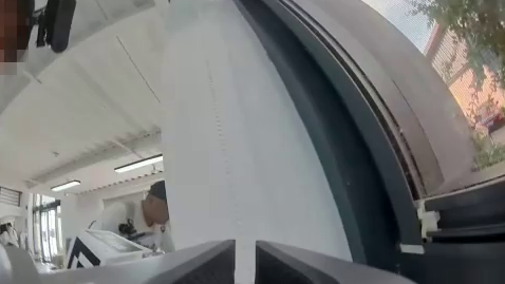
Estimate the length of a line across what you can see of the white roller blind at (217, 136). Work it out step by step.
Actual size ≈ 22.4 cm
Edges: (165, 152), (297, 113)
Size in the image = sqrt((297 - 165)^2 + (152 - 113)^2) = 138 px
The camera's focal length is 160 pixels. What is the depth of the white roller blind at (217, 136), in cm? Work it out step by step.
Depth = focal length * actual size / size in the image = 160 * 22.4 / 138 = 26.0 cm
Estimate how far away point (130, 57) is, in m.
1.293
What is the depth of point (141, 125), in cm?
240.9
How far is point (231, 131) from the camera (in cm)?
24.7
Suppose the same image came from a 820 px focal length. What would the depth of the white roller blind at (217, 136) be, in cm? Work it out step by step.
Depth = focal length * actual size / size in the image = 820 * 22.4 / 138 = 133.1 cm
